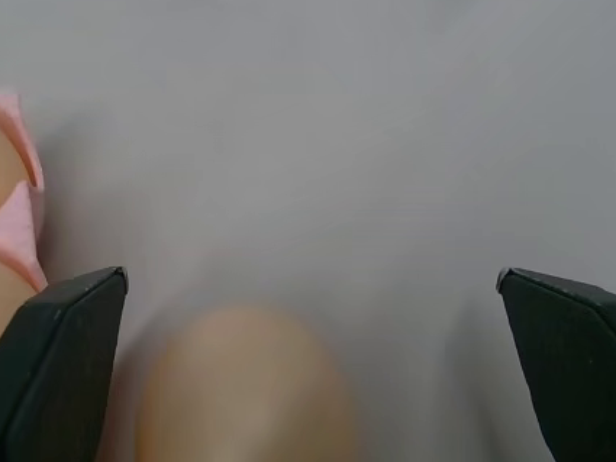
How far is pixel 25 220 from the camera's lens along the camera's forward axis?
108mm

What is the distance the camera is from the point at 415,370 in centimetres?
11.5

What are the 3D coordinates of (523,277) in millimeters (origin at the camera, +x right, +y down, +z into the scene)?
(36, 8, 99)

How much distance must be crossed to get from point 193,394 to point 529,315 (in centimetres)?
5.6

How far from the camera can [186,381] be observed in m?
0.088

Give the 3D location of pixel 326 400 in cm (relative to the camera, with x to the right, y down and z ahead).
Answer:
(0.3, 2.8, 9.4)

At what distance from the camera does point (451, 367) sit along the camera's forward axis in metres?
0.114

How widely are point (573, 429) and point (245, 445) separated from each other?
0.047 metres

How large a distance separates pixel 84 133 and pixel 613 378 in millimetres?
137

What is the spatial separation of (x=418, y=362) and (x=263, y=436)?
0.043 meters

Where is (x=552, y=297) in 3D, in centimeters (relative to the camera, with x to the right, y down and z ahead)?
(3.7, 1.0, 8.9)

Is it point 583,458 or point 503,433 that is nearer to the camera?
point 583,458

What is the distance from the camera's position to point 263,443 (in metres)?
0.083

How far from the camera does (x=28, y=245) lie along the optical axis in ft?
0.345

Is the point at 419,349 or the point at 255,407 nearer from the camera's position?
the point at 255,407

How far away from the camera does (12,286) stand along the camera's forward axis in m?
0.094

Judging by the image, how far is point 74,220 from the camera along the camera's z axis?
14.2 centimetres

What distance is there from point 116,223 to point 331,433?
0.259 feet

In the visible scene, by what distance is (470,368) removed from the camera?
0.114 metres
